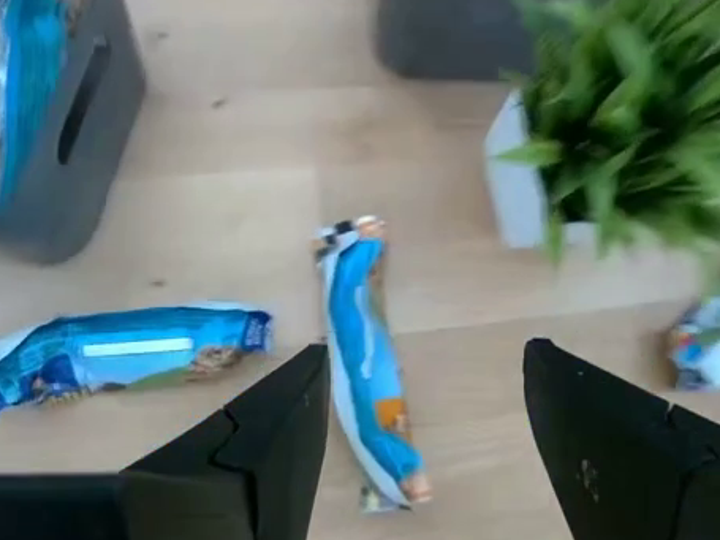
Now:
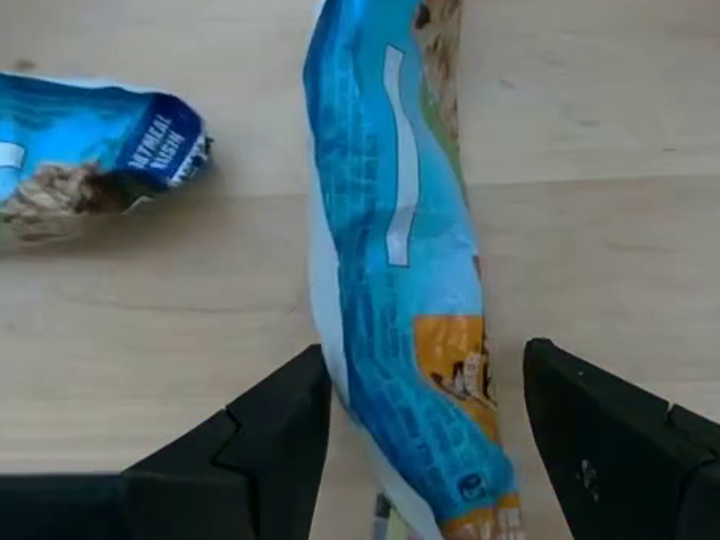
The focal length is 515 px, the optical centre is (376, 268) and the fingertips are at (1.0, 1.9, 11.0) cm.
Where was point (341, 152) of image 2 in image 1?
[344, 332]
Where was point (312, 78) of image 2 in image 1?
[330, 303]
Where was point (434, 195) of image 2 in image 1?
[379, 345]
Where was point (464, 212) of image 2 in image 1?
[391, 350]
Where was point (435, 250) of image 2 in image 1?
[381, 370]
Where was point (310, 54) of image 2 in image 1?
[331, 293]
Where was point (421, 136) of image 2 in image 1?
[372, 320]
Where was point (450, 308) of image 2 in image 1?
[389, 395]
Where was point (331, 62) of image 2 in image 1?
[338, 295]
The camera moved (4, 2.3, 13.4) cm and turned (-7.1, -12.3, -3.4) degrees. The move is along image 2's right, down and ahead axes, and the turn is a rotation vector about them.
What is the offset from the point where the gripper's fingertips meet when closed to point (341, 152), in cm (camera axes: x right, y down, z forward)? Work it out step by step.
Same point in image 1: (344, 332)
Lens distortion: small
With the camera's turn undone = (344, 332) rotated by (7.1, 12.3, 3.4) degrees = (453, 269)
Disparity in y = 269 − 152 = 117 px
Pixels from centre = 269 − 268 = 1 px
Depth = (focal length × move down − pixels from centre × move ahead) ÷ disparity = (515 × 2.3 − 1 × 13.4) ÷ 117 = (1184.5 − 13.4) ÷ 117 = 1171.1 ÷ 117 = 10.0 cm
Right of the camera = (x − centre x) × depth ÷ focal length = (341 − 376) × 10.0 ÷ 515 = -0.7 cm
Down from the camera = (y − centre y) × depth ÷ focal length = (152 − 268) × 10.0 ÷ 515 = -2.3 cm
Offset = (right, down, depth) − fingertips = (-0.7, -2.3, 10.0) − (1.0, 1.9, 11.0) = (-1.7, -4.2, -1.0) cm
Between the fingers? no
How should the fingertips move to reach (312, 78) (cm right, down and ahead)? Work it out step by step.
Same point in image 1: (330, 303)
Lens distortion: small
With the camera's turn undone = (330, 303) rotated by (7.1, 12.3, 3.4) degrees = (441, 239)
Disparity in y = 239 − 78 = 161 px
Pixels from centre = 239 − 268 = -29 px
Depth = (focal length × move down − pixels from centre × move ahead) ÷ disparity = (515 × 2.3 − (-29) × 13.4) ÷ 161 = (1184.5 − (-388.6)) ÷ 161 = 1573.1 ÷ 161 = 9.8 cm
Right of the camera = (x − centre x) × depth ÷ focal length = (312 − 376) × 9.8 ÷ 515 = -1.2 cm
Down from the camera = (y − centre y) × depth ÷ focal length = (78 − 268) × 9.8 ÷ 515 = -3.6 cm
Offset = (right, down, depth) − fingertips = (-1.2, -3.6, 9.8) − (1.0, 1.9, 11.0) = (-2.2, -5.5, -1.2) cm
Between the fingers? no
